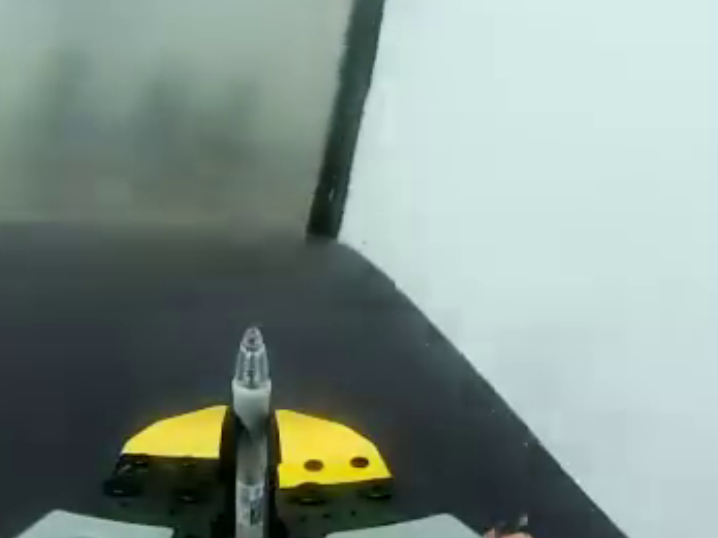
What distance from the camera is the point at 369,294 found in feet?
2.186

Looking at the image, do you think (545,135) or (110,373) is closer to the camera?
(110,373)

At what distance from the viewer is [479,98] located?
0.528 m

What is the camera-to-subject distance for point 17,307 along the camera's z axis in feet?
1.261

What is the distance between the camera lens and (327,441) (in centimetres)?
9.3

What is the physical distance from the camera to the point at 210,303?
0.527 meters

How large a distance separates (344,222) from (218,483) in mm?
795

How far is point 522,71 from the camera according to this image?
461 mm

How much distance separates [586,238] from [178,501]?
43.9cm

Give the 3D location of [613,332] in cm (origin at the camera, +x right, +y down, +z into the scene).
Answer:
(25.4, 6.9, 37.9)

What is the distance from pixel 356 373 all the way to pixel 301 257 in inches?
11.68

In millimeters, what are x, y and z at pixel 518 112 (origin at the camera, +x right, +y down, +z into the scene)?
(197, -175, 475)

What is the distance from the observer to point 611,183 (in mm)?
378

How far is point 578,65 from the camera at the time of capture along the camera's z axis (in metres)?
0.391

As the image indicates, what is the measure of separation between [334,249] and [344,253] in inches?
0.81

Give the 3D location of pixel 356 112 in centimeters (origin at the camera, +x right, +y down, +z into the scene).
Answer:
(0.3, -28.7, 77.8)

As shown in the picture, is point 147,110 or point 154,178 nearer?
point 147,110

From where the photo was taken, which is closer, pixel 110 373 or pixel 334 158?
pixel 110 373

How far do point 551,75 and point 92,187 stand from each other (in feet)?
2.443

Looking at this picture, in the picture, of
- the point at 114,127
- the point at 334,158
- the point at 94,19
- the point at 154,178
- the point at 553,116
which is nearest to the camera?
the point at 553,116

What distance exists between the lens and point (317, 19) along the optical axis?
0.698 metres

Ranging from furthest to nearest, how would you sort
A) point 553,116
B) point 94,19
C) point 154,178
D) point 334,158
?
point 334,158, point 154,178, point 94,19, point 553,116

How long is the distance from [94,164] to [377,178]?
50.6 cm
